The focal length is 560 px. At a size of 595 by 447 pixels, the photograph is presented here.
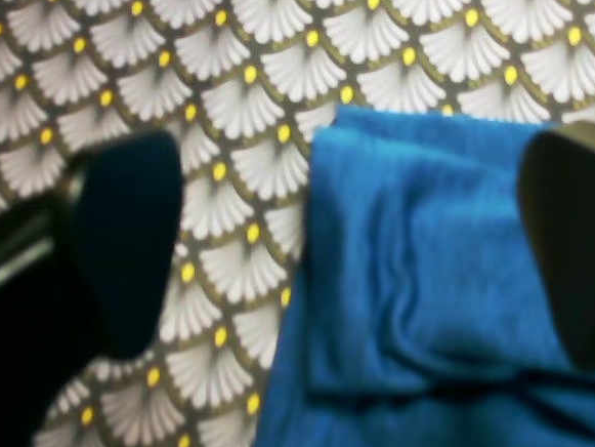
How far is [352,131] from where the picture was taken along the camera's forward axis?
188mm

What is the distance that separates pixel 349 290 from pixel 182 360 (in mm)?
79

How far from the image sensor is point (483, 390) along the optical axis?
0.575 feet

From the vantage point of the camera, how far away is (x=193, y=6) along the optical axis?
0.751 ft

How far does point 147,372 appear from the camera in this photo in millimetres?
216

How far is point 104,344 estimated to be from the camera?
8.7 cm

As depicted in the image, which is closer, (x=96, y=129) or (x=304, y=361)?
(x=304, y=361)

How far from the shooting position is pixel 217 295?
0.213 meters

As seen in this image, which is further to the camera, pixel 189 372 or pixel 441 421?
pixel 189 372

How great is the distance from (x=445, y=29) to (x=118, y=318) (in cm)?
16.9

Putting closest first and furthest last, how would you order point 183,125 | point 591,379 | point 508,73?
point 591,379
point 508,73
point 183,125

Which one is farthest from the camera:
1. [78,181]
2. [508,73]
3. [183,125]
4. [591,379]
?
[183,125]

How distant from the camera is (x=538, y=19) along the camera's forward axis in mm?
197

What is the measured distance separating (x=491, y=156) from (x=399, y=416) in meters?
0.094

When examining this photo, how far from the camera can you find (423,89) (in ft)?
0.670

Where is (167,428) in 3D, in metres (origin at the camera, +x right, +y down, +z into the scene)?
(-0.046, 0.074, 0.213)

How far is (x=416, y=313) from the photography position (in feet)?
0.559

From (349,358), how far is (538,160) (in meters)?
0.094

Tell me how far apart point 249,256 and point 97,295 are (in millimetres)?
131

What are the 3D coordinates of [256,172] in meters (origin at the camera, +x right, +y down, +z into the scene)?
(-0.015, -0.020, 0.215)

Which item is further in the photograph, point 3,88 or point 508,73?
point 3,88

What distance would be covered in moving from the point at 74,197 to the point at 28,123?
7.24 inches

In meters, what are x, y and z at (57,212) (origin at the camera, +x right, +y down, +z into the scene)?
(-0.031, -0.002, 0.078)
